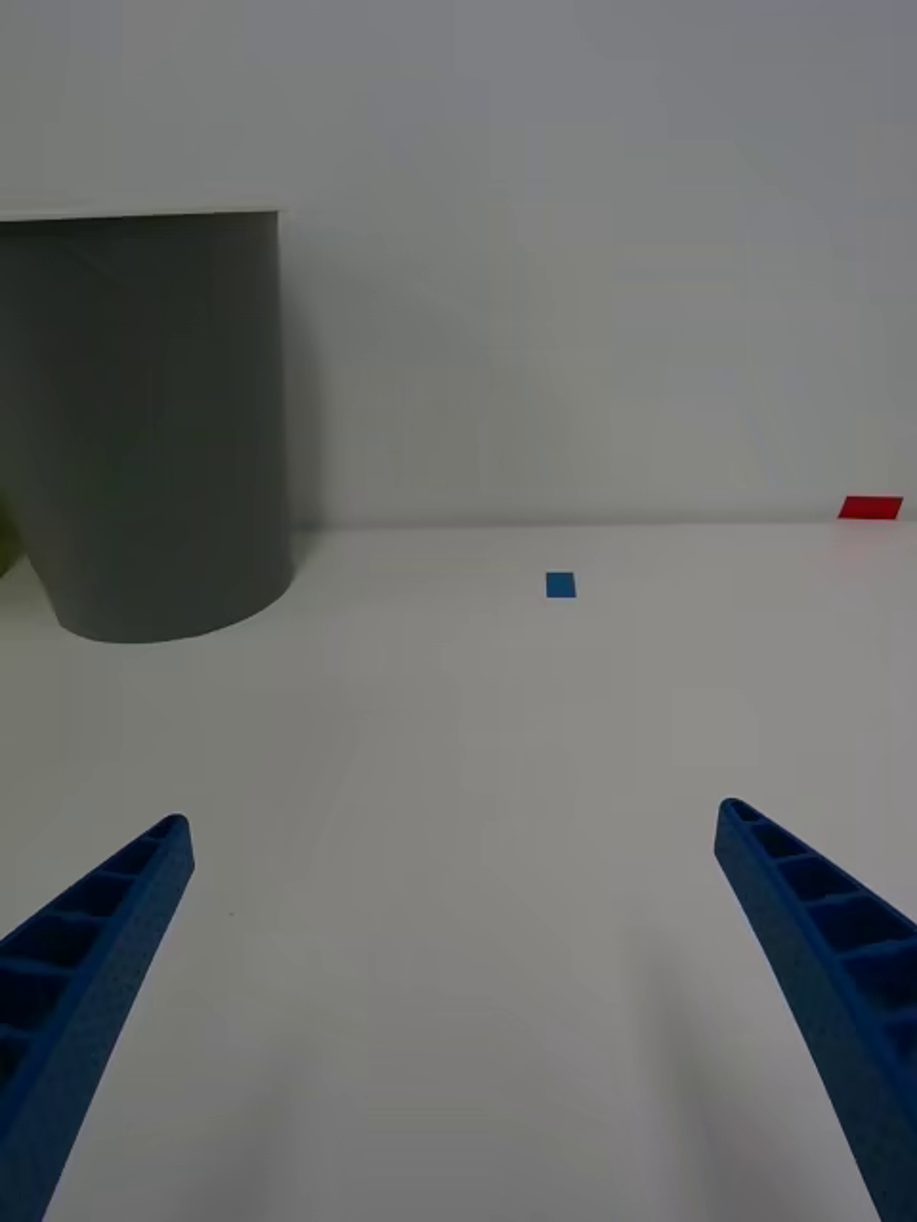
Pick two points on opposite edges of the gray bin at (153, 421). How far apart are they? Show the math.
Physical span ≈ 25.2 cm
Edge pixels: (132, 215), (152, 643)
Apparent span = √((152 - 132)² + (643 - 215)²) = 428 px
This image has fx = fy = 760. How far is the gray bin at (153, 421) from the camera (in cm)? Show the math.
Depth = focal length · physical span / apparent span = 760 · 25.2 / 428 = 44.7 cm
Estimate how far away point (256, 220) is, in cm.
40.1
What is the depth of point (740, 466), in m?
0.568
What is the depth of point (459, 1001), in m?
0.251
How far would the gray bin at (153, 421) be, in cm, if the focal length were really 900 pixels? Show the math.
Depth = focal length · physical span / apparent span = 900 · 25.2 / 428 = 53.0 cm
